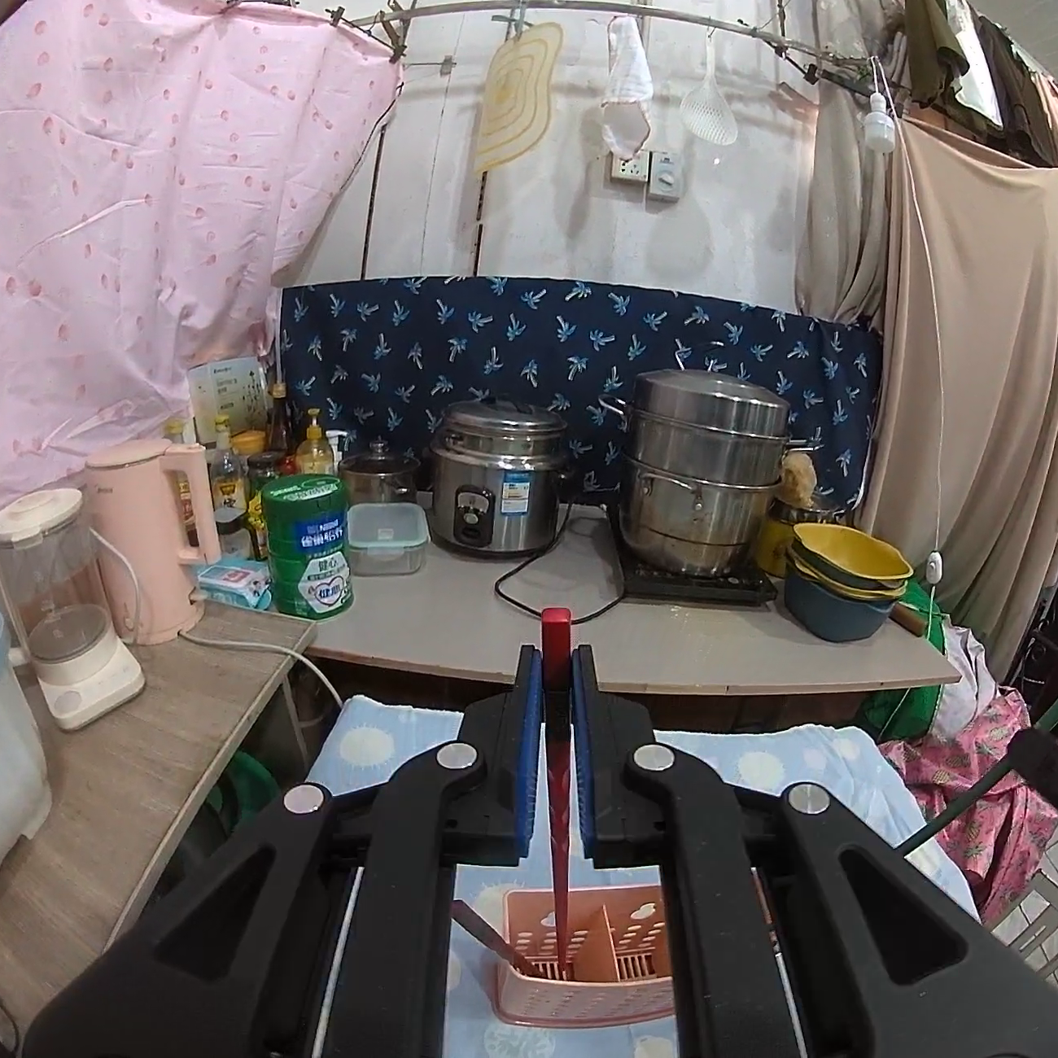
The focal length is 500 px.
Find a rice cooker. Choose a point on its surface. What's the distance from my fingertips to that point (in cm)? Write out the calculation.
Where the fingertips would meet: at (554, 658), depth ~ 13.1 cm
Rice cooker: at (497, 449), depth ~ 83.6 cm
Ahead = object depth - fingertip depth = 83.6 - 13.1 = 70.5 cm
Right of the fingertips ~ -9.8 cm
Down from the fingertips ~ -16.7 cm
Straight-line distance = sqrt(ahead**2 + right**2 + down**2) = sqrt(70.5**2 + (-9.8)**2 + (-16.7)**2) = 73.1 cm
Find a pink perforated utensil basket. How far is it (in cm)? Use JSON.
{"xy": [628, 931], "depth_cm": 26.1}
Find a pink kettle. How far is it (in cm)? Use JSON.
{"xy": [131, 487], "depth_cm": 42.4}
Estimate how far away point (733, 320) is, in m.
1.001
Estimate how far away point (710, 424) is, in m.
0.724
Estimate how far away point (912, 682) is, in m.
0.643
